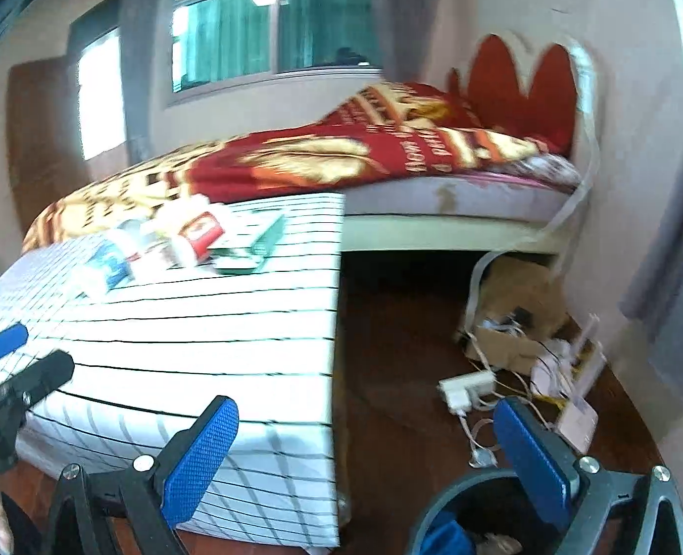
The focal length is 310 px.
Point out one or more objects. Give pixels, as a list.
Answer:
- dark round plastic bin (424, 543)

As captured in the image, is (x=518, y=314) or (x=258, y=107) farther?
(x=258, y=107)

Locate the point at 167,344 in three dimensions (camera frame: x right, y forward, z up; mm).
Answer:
(-162, 244, -57)

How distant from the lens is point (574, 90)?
566 millimetres

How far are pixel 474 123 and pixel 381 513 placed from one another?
152.5 cm

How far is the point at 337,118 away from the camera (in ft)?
5.265

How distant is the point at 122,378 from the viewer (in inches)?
8.17

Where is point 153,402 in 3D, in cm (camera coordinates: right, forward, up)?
(-14.7, 18.7, -9.0)

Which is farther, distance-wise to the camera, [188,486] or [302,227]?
[302,227]

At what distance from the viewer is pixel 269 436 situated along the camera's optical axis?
0.183 m

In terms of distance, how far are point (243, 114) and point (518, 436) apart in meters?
2.264

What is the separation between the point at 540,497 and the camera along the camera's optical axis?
0.056 m

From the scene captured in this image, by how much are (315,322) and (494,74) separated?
143.4 centimetres

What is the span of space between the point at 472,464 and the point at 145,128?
2.669 meters

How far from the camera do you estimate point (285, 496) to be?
0.747 feet

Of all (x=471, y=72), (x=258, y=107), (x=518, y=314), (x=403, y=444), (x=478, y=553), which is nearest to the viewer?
(x=478, y=553)

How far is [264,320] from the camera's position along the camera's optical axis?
264 millimetres

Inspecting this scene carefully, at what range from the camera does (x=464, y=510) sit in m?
0.330
